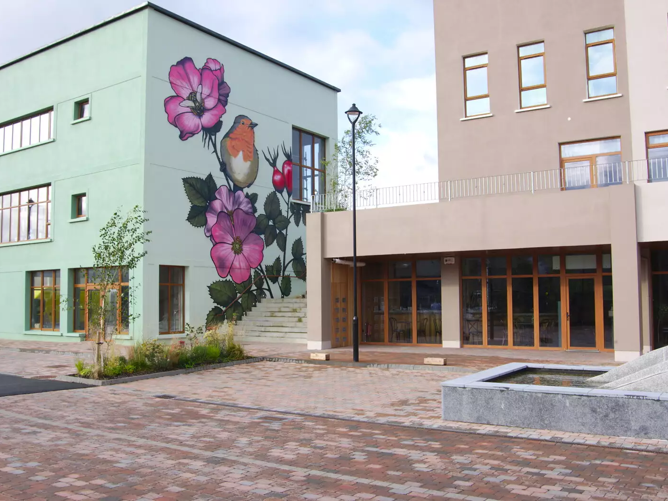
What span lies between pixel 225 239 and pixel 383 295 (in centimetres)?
778

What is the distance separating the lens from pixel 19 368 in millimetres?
17117

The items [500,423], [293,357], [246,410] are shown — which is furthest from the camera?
[293,357]

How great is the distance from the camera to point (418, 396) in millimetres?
11706

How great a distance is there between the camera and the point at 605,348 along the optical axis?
63.6 ft

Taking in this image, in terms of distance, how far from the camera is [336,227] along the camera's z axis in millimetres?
21563

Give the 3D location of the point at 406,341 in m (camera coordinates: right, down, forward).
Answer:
(2.61, 3.25, 22.72)

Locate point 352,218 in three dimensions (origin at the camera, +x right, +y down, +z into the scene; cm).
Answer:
(61, -104, 2082)

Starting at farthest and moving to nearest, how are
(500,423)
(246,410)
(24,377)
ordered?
(24,377) → (246,410) → (500,423)

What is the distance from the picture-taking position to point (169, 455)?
7371 millimetres

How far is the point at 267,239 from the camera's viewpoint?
29153 mm

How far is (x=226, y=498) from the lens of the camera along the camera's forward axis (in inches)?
226

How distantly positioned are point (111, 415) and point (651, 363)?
8.55 meters

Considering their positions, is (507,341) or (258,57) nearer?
(507,341)

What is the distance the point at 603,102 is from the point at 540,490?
54.4 feet

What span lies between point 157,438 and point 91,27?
73.2 ft

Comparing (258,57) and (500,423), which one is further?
(258,57)

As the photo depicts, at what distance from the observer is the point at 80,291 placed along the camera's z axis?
26.1 metres

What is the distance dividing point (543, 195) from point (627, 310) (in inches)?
152

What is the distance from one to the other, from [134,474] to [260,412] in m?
3.80

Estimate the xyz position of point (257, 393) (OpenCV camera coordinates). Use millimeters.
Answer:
(-1489, 2780, 12288)

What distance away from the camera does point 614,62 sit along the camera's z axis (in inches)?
773

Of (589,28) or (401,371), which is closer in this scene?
(401,371)
